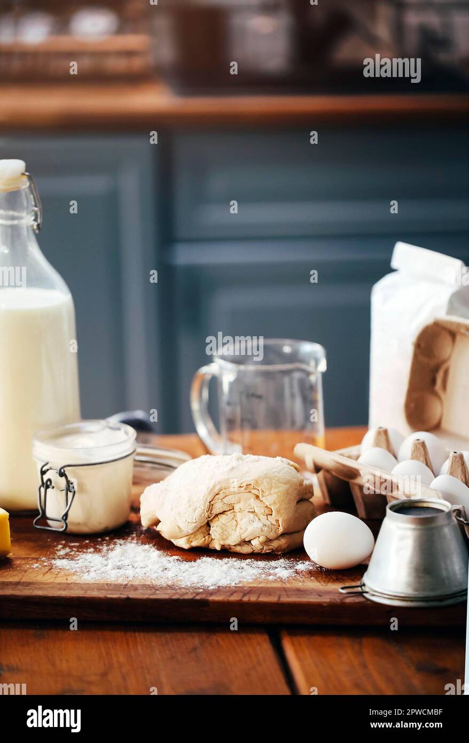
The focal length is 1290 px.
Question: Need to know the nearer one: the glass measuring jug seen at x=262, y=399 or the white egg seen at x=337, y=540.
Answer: the white egg

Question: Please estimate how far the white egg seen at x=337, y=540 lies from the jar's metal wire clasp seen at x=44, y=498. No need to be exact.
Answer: 11 inches

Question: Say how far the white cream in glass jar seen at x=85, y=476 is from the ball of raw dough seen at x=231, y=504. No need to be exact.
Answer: 5 inches

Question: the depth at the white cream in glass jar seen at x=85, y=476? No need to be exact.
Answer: 43 inches

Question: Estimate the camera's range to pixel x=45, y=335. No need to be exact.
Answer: 46 inches

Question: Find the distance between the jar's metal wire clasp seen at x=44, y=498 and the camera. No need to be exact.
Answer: 44 inches

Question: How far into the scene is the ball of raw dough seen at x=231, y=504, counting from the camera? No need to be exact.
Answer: 41 inches

